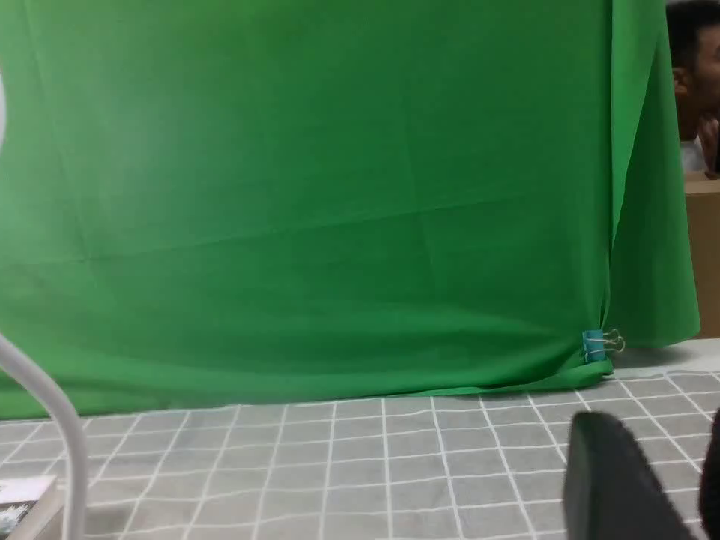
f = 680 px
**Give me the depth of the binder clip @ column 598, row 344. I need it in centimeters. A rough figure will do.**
The binder clip @ column 598, row 344 lies at roughly 64 cm from the camera.

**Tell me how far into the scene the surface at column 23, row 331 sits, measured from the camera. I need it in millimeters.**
The distance from the camera to the surface at column 23, row 331 is 666 mm.

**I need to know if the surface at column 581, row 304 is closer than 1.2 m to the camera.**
Yes.

